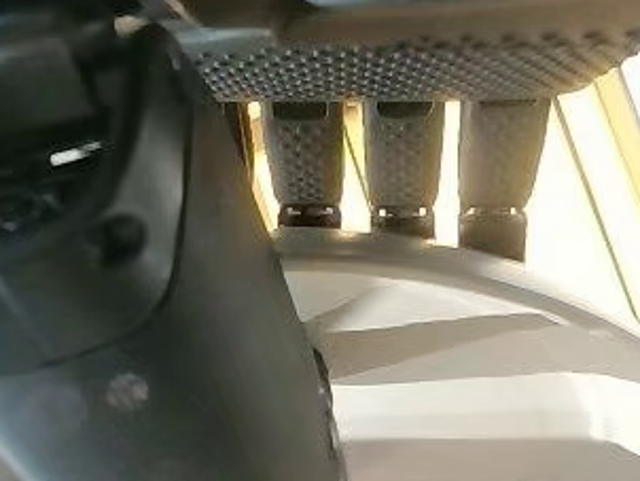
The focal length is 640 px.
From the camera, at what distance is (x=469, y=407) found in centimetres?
14.5

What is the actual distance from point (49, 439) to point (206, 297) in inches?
0.91

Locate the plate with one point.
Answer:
(520,452)

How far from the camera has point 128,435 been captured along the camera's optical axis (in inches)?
2.69

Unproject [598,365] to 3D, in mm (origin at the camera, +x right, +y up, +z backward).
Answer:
(55, -24, -122)

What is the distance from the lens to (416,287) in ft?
0.369

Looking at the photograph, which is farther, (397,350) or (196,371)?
(397,350)

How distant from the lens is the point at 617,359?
0.120 m

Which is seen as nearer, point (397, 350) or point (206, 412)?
point (206, 412)

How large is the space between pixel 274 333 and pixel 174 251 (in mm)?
19

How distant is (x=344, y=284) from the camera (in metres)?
0.114

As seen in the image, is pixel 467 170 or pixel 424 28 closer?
pixel 424 28

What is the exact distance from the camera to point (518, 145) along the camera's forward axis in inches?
4.67

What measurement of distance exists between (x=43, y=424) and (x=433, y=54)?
0.056 m

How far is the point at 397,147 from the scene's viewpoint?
0.128 m

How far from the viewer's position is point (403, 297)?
0.114 metres

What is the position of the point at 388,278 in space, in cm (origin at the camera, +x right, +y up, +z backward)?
(1.2, -0.7, -11.2)
